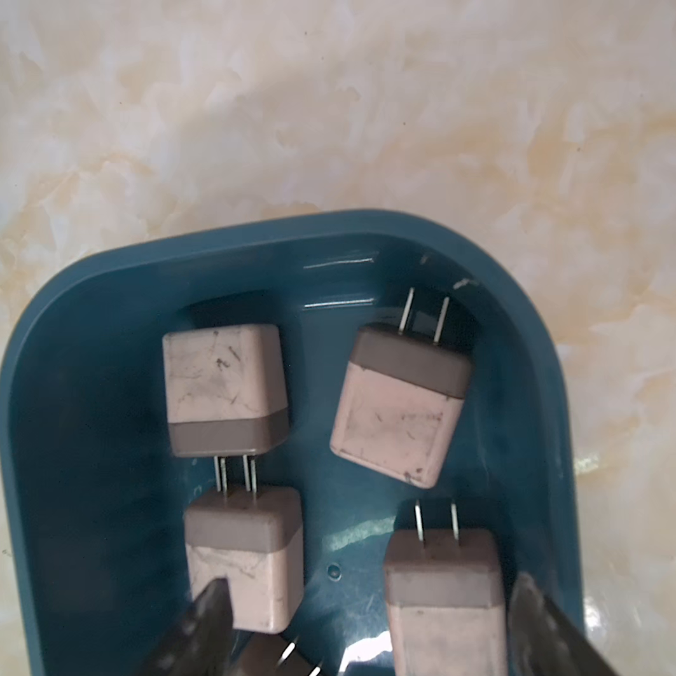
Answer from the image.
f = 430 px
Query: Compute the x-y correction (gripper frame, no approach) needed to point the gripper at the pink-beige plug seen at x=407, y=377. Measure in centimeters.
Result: 1.0 to the right and 2.3 up
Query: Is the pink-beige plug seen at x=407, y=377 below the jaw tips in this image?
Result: no
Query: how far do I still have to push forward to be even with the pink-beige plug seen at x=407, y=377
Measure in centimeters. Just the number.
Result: 6.6
